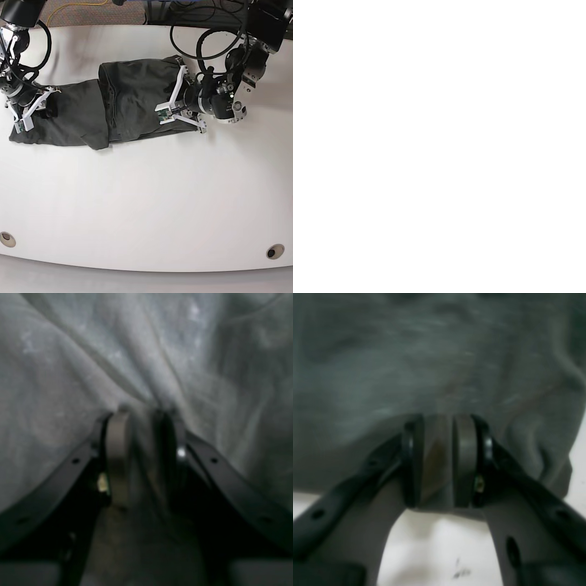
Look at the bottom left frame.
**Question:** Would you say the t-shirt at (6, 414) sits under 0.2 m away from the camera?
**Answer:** Yes.

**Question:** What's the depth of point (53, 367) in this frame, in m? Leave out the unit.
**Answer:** 0.111

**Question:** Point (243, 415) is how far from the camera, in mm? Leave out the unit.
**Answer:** 107

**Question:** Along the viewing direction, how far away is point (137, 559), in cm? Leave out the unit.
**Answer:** 10.7

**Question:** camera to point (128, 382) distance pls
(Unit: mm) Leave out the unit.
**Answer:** 110

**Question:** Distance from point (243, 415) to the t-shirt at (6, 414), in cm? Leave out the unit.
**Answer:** 11.7

